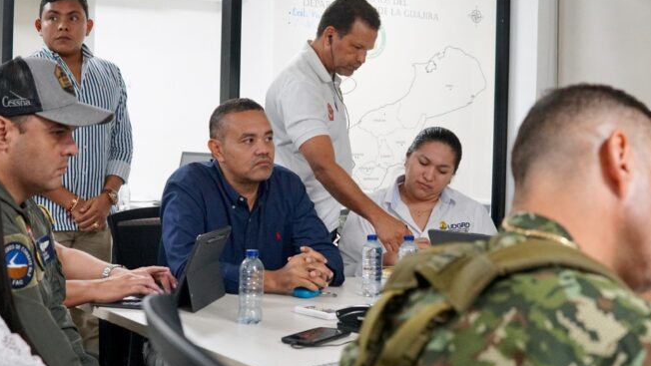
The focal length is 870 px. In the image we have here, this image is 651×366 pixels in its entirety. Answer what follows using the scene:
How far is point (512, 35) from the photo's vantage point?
5.62 metres

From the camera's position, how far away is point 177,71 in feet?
16.6

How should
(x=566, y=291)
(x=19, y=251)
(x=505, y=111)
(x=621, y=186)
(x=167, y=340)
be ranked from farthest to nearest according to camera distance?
(x=505, y=111) > (x=19, y=251) > (x=167, y=340) > (x=621, y=186) > (x=566, y=291)

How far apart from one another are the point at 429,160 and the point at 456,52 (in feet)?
7.02

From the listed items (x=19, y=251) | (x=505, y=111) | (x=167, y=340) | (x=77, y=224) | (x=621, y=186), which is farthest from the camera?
(x=505, y=111)

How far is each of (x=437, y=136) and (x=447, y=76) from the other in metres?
1.92

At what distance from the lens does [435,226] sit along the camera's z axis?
3.57 m

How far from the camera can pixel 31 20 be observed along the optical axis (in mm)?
4738

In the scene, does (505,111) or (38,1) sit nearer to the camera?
(38,1)

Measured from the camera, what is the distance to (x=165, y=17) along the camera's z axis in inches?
201

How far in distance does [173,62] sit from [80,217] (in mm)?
1679

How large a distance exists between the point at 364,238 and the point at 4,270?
82.2 inches

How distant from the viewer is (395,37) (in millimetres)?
5320

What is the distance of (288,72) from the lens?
3.57m

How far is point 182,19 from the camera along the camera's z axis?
199 inches

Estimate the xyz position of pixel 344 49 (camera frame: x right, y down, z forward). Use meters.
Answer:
(0.08, -0.56, 3.63)

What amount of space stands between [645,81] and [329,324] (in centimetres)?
334

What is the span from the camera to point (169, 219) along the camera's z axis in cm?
281

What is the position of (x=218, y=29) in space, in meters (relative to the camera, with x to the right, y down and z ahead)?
(-0.61, -0.87, 4.94)

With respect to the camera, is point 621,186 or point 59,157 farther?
point 59,157

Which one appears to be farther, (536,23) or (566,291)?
(536,23)

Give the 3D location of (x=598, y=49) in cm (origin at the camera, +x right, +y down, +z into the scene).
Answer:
(164, -80, 525)

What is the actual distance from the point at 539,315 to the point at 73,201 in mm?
3082
